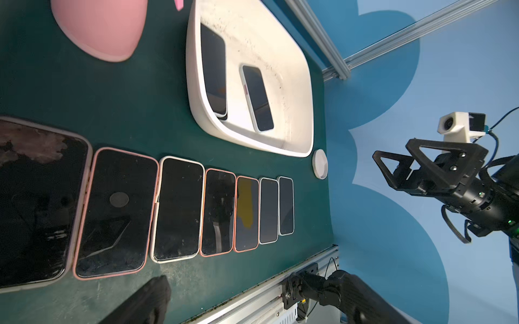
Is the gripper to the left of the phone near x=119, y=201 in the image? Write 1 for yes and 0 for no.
0
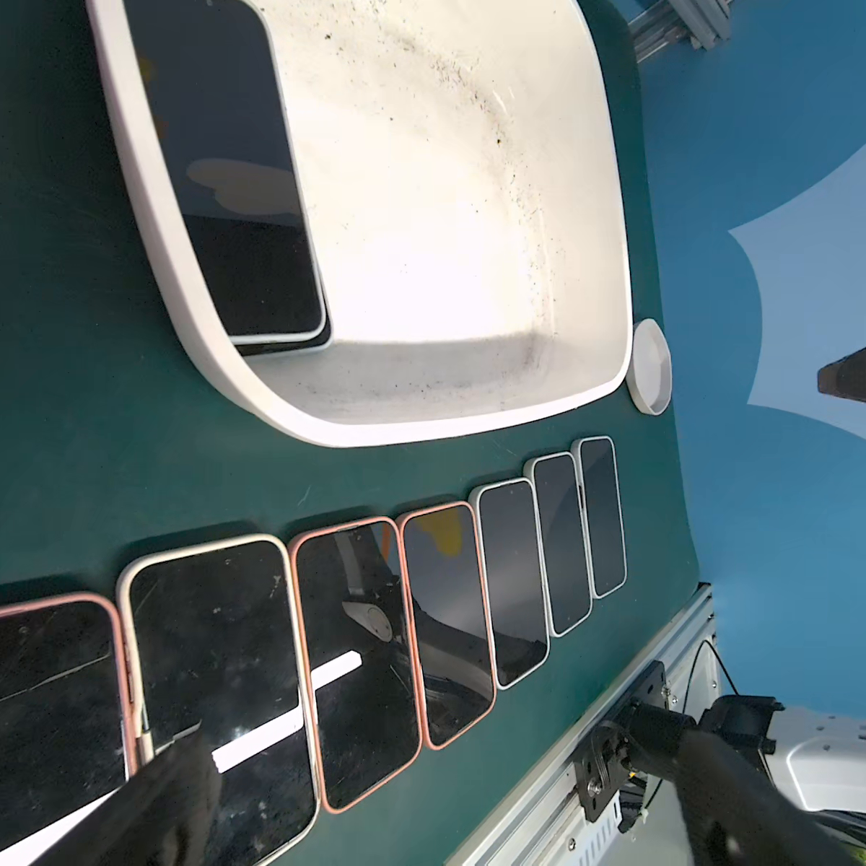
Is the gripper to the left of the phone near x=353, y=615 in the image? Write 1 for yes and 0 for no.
0
